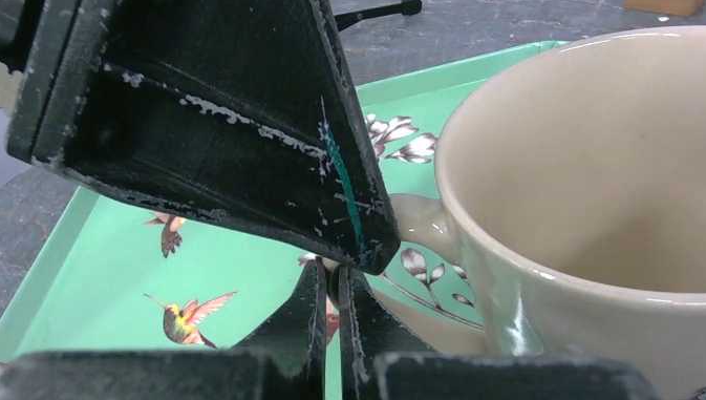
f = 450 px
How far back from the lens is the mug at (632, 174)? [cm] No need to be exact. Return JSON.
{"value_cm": 15}
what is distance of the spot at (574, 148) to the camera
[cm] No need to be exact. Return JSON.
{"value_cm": 15}
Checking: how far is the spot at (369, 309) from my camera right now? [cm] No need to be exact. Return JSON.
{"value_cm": 10}
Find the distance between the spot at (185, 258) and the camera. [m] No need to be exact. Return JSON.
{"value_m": 0.32}
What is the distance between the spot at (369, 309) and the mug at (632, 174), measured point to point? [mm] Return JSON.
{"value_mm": 106}
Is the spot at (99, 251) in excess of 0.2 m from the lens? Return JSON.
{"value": true}
